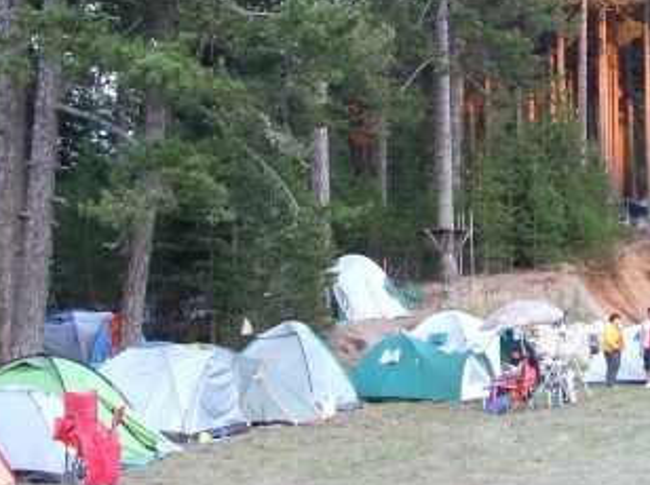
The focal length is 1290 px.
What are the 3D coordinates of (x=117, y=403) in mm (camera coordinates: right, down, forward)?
(-2459, 1911, 15828)

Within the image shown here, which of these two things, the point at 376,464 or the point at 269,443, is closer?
the point at 376,464

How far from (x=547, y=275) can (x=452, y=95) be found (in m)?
6.36

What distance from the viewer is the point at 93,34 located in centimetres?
1769

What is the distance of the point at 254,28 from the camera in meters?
18.8

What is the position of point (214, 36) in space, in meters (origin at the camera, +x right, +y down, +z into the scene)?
(-1.65, -3.07, 19.32)

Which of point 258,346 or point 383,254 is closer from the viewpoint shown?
point 258,346

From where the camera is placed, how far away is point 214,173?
69.2 ft

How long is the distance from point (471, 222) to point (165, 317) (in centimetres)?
982

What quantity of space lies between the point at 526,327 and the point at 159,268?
8.11 meters

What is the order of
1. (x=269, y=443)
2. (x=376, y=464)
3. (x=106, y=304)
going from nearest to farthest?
(x=376, y=464) < (x=269, y=443) < (x=106, y=304)

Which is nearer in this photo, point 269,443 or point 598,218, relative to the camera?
point 269,443

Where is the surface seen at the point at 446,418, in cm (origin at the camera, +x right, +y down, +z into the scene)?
(183, 264, 1949)

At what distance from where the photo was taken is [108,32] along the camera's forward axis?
18.0 m

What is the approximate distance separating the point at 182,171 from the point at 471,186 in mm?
19415

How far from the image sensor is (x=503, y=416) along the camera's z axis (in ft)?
63.7

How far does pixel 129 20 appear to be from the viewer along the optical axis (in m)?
23.2

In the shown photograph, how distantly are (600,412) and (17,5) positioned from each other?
10535 mm

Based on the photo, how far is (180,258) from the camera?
27.9 metres

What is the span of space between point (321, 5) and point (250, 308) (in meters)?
8.86

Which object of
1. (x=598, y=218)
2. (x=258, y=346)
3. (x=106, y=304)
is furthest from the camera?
(x=598, y=218)

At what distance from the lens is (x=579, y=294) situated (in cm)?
3553

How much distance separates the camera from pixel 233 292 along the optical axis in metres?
26.0
